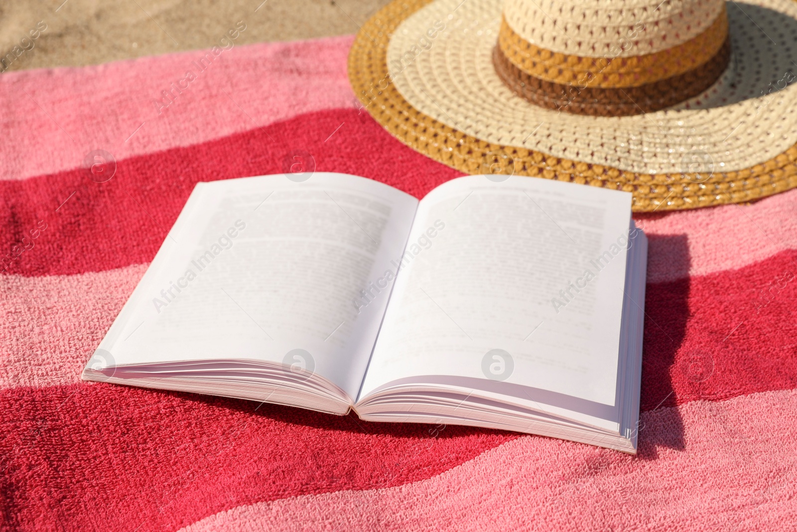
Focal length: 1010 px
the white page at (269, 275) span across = 5.3 in.
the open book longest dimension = 10.7 in.
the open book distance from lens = 21.5 in.
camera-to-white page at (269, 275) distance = 21.9 in.
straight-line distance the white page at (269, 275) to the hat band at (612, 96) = 10.2 in.
